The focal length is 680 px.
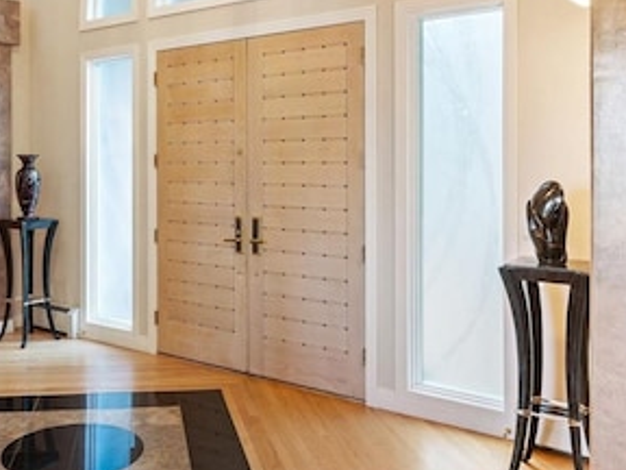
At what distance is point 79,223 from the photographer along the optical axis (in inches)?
224

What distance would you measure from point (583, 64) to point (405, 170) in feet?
3.54

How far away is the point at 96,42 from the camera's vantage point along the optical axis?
5.43m

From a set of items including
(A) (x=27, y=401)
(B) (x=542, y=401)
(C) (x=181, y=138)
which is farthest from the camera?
(C) (x=181, y=138)

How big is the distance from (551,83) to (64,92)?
3.92 meters

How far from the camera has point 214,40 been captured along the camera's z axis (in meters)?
4.81

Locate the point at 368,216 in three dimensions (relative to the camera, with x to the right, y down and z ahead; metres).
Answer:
(0.31, -0.13, 4.30)

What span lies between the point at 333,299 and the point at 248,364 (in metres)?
0.88

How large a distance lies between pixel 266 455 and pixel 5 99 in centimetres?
392

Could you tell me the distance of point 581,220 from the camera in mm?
3704

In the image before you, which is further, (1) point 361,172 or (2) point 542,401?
(1) point 361,172

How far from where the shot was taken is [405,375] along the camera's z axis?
4276 mm

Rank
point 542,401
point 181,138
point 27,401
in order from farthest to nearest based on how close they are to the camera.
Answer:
point 181,138, point 27,401, point 542,401

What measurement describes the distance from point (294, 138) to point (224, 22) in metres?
1.02

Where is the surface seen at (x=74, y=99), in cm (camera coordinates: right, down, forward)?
(-206, -117, 559)

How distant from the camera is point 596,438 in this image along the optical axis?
2756 millimetres

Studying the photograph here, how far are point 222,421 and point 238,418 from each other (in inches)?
3.8

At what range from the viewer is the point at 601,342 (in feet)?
8.87

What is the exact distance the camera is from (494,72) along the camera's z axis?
3939mm

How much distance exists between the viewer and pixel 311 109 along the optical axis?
447cm

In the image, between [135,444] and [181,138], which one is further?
[181,138]

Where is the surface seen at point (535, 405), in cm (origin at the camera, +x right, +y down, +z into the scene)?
(100, 77, 352)

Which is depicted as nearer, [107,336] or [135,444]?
[135,444]
